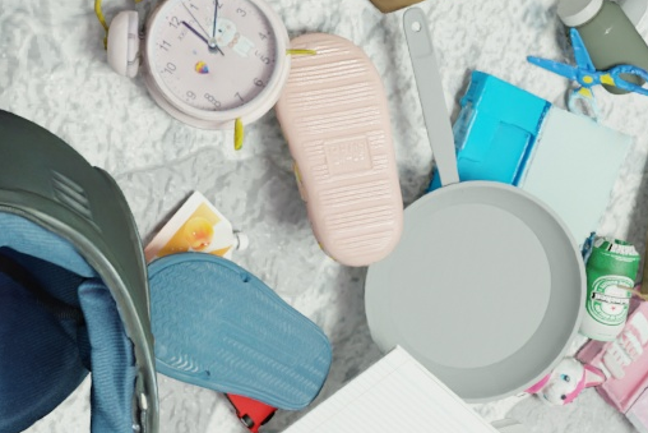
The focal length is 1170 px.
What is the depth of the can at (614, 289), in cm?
121.1
